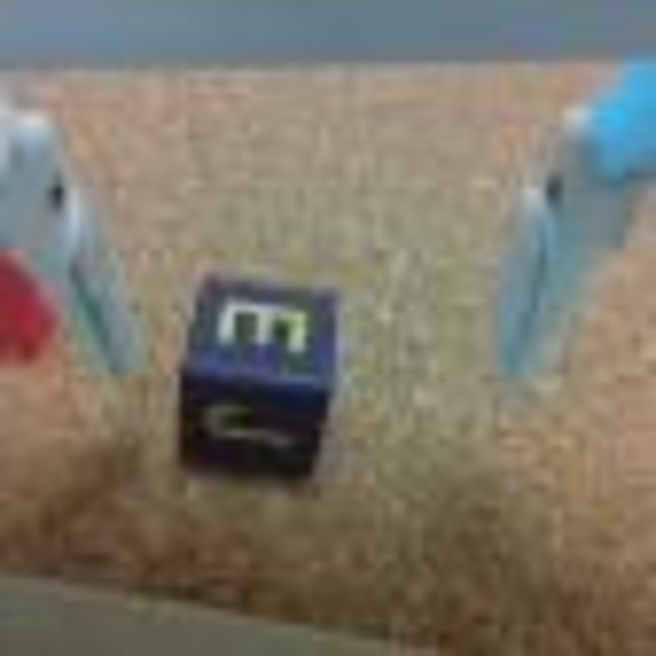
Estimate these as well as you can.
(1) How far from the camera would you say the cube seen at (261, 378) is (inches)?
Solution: roughly 7.3 in
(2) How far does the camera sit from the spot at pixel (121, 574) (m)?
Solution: roughly 0.185 m
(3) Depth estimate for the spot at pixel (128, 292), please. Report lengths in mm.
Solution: roughly 246 mm
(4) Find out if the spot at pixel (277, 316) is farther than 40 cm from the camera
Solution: no
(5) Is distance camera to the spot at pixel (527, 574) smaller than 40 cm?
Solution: yes
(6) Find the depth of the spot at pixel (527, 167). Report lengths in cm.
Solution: roughly 33.0 cm
